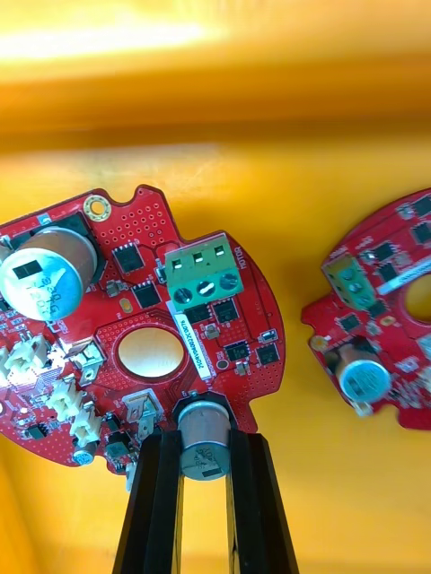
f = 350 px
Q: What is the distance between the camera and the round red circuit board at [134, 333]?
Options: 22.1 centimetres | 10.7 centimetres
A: 10.7 centimetres
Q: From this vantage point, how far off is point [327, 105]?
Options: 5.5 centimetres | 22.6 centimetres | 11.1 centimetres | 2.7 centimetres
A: 11.1 centimetres
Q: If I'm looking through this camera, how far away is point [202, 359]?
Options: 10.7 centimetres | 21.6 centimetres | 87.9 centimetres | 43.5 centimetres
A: 10.7 centimetres
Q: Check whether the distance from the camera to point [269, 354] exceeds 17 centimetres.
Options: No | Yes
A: No
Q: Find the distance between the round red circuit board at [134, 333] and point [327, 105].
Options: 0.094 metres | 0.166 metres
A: 0.094 metres
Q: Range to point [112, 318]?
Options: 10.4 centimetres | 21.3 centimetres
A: 10.4 centimetres
